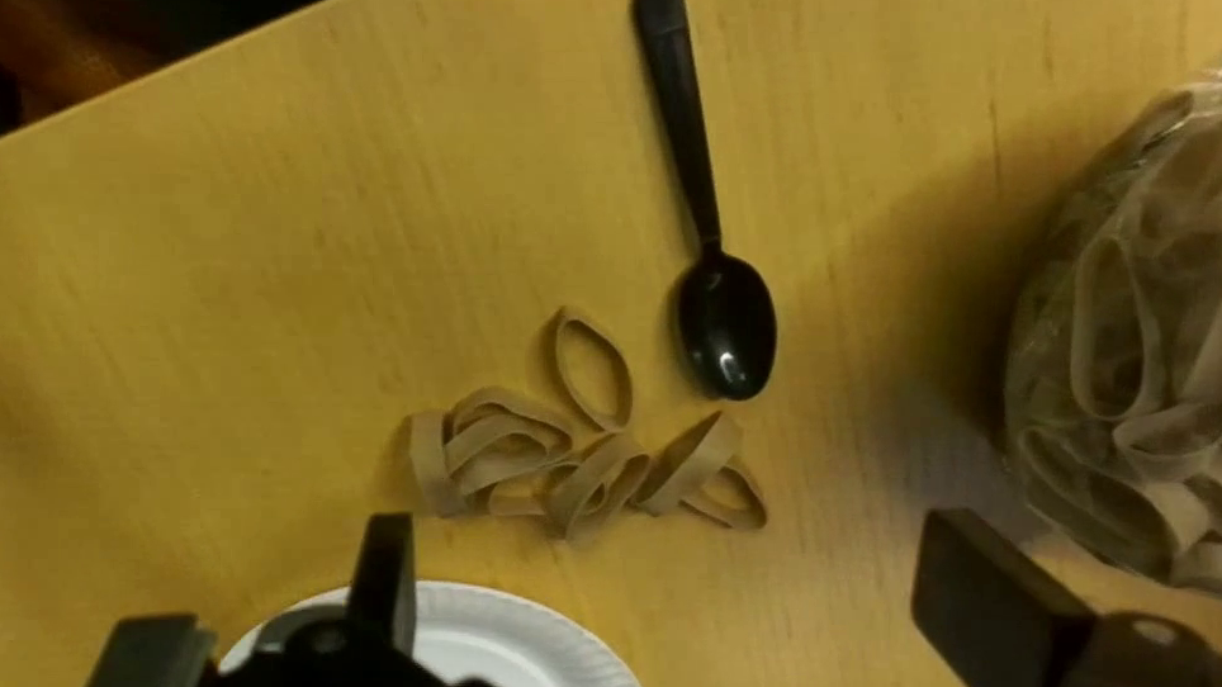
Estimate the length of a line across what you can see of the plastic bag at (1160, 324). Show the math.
True size ≈ 15.7 cm
Edges: (1160, 96), (1160, 579)
Size in pixels = 579 - 96 = 483 px
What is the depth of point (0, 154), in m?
0.331
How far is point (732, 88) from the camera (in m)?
0.321
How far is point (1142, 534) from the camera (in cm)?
29.2
